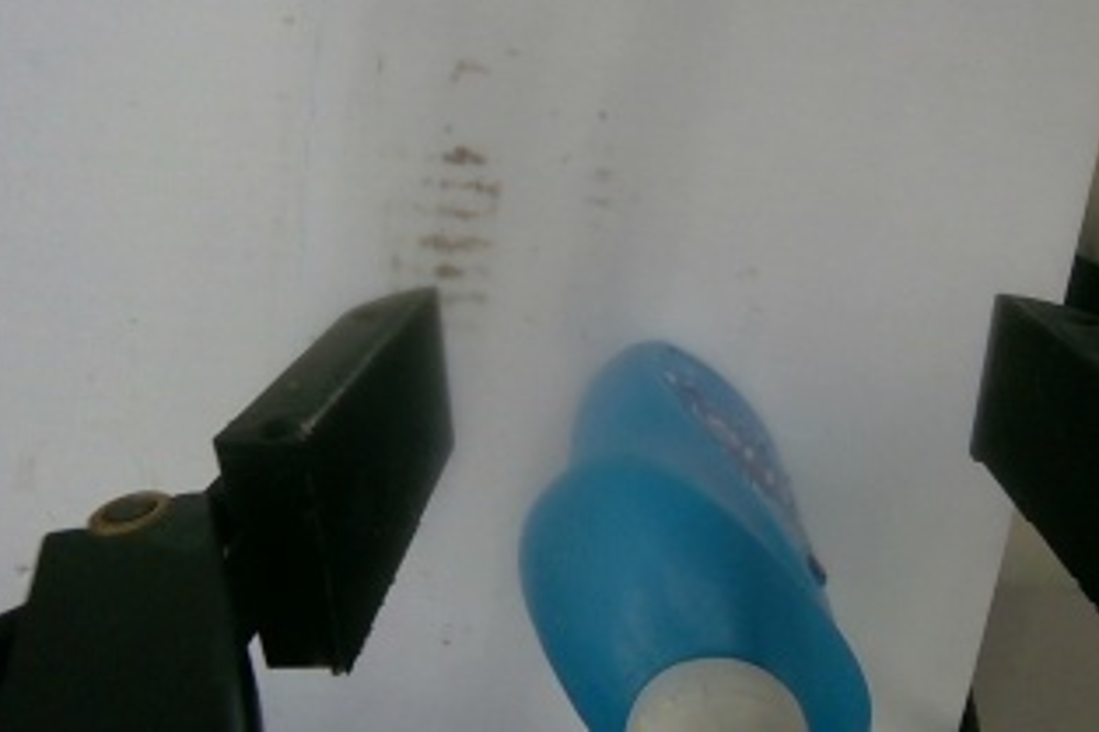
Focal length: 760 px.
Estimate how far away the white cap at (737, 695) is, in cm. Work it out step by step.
Physical span: about 2.5 cm
Edge pixels: (642, 695), (792, 695)
Span in the image = 792 - 642 = 150 px
Depth = focal length * physical span / span in the image = 760 * 2.5 / 150 = 12.7 cm
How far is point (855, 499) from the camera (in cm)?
30.6
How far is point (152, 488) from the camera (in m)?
0.32
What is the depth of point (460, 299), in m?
0.30
